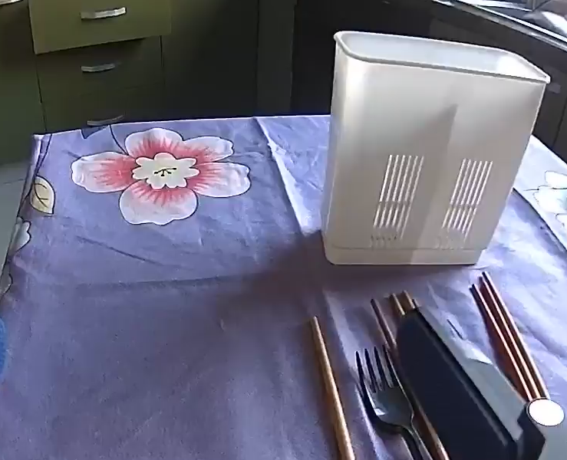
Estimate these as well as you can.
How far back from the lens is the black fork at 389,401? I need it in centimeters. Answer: 25.6
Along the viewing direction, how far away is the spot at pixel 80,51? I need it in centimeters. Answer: 143.8
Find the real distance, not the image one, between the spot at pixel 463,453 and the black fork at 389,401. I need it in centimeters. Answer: 18.7
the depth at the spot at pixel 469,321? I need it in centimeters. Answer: 31.2
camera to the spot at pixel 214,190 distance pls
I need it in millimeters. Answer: 413
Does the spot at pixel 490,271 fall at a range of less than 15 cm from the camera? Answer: nope
